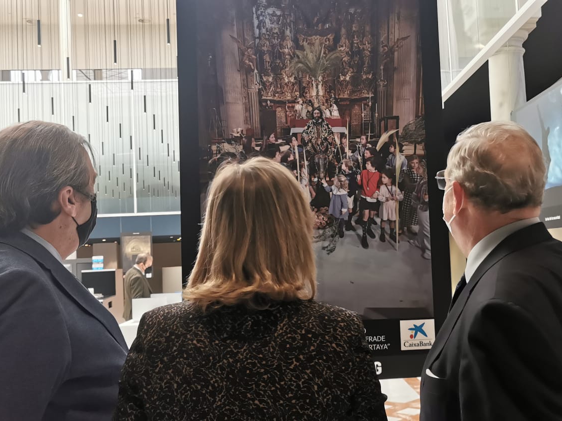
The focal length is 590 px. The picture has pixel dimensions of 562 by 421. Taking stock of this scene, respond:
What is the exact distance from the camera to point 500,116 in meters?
5.33

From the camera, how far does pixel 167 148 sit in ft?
43.0

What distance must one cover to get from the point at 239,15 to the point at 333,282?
3.59 feet

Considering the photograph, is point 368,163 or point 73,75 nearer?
point 368,163

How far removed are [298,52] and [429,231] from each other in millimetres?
863

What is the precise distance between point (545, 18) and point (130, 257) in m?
10.6

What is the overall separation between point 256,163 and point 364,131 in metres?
1.17

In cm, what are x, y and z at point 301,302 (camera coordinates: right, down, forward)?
(4, 18, 114)

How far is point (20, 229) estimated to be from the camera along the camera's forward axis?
1.31 metres

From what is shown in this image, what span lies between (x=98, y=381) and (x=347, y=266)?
4.00ft

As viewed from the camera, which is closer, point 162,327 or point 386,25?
point 162,327

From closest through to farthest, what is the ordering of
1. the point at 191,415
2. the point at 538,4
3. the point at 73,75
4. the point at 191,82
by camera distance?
the point at 191,415
the point at 191,82
the point at 538,4
the point at 73,75

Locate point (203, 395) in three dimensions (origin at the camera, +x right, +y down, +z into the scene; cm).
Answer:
(-14, 33, 108)

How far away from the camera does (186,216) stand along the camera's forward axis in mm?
2200

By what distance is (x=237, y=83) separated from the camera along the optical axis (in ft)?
7.43

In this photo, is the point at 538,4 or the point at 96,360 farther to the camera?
the point at 538,4

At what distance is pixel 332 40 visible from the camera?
2.30 meters

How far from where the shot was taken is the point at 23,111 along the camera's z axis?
12.5m

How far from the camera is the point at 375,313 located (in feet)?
7.46

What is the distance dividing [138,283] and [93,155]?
6891 millimetres

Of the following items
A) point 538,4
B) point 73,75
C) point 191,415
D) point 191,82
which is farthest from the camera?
point 73,75

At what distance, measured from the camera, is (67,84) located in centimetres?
1260

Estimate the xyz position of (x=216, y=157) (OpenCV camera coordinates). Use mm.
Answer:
(-239, -200, 2228)
